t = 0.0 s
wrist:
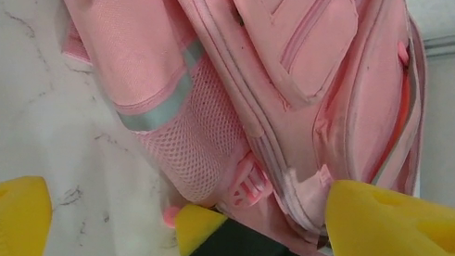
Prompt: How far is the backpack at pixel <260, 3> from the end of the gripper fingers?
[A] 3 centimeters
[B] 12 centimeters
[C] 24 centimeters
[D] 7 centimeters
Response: B

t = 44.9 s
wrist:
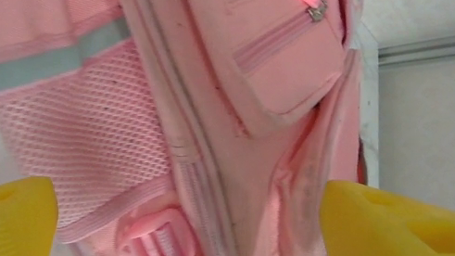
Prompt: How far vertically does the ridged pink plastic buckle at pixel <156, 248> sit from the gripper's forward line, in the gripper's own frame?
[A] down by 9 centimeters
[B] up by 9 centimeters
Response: A

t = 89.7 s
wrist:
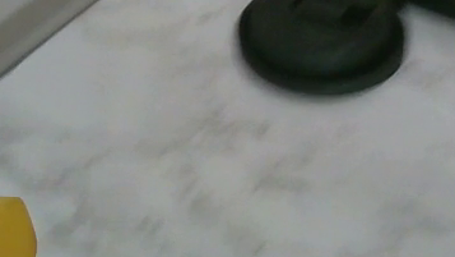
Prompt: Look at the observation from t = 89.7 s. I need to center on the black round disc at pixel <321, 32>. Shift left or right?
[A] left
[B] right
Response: B

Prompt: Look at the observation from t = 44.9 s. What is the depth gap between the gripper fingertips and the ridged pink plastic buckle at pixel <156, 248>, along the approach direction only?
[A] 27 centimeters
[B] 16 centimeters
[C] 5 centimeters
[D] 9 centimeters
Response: C

